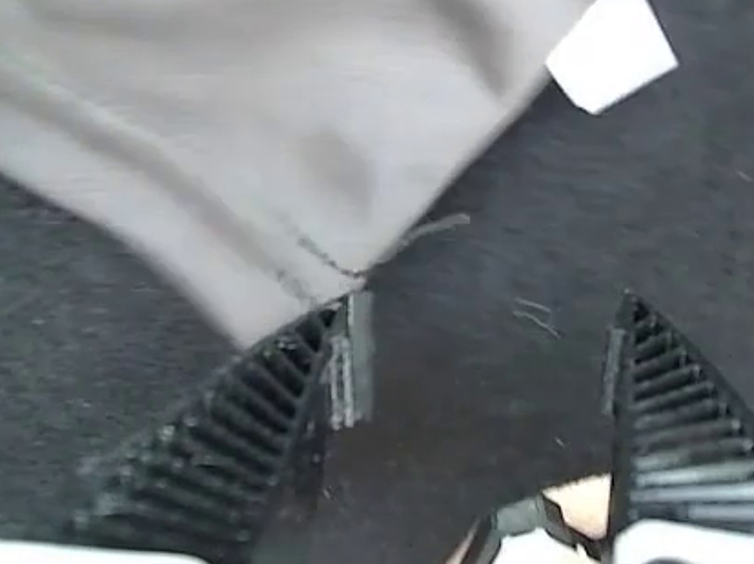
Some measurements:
(1) Suppose you trimmed away the left half of the picture. Would most of the white tag at <614, 51> remain?
Solution: Yes.
(2) Between saying the white tag at <614, 51> is on the photo's right and saying it is on the photo's left, which is the mistake, the second or the first?
Solution: The second.
